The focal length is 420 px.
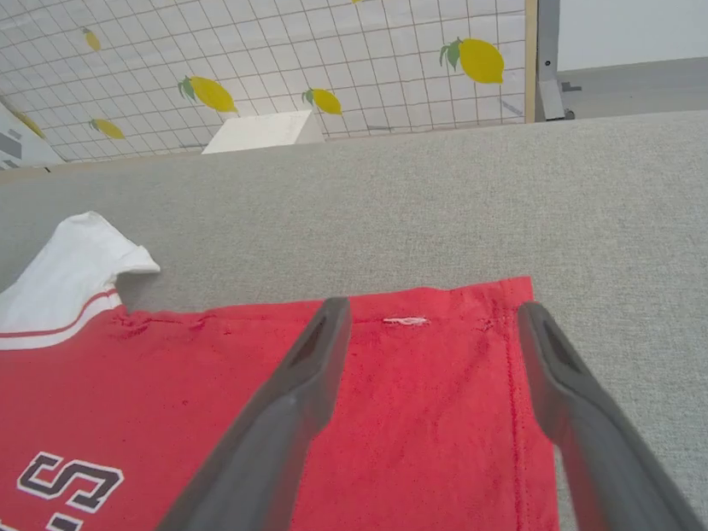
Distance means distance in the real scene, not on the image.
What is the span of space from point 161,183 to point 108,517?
323 millimetres

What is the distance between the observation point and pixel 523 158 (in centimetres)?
33.3

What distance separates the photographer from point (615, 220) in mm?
258

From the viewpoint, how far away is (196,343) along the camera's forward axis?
290 millimetres

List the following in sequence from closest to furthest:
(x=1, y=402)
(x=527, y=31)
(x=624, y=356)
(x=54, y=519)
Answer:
(x=624, y=356) → (x=54, y=519) → (x=1, y=402) → (x=527, y=31)

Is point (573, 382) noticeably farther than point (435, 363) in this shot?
No

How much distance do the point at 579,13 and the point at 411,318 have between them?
0.927m

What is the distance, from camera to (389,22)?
789 mm

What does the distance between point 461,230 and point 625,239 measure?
0.107 meters

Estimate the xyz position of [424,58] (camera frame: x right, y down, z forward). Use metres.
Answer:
(0.141, -0.408, 0.822)

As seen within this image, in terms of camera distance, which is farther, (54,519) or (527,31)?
(527,31)

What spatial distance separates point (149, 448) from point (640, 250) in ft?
1.024

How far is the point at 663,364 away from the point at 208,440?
244mm

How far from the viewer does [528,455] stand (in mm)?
184

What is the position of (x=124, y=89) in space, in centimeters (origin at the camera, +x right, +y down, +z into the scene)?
(-52.9, -41.2, 106.7)

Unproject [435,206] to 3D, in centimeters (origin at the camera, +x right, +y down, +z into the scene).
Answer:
(6.3, -4.5, 31.8)

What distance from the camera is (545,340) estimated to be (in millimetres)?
86

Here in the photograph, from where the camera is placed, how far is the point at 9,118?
48.80 inches

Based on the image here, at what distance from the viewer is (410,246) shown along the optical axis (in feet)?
0.969

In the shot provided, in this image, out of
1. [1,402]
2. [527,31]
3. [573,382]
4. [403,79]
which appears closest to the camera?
[573,382]

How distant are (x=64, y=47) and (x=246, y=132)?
1.437ft

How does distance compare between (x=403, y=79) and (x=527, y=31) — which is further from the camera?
(x=403, y=79)

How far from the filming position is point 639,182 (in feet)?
0.911
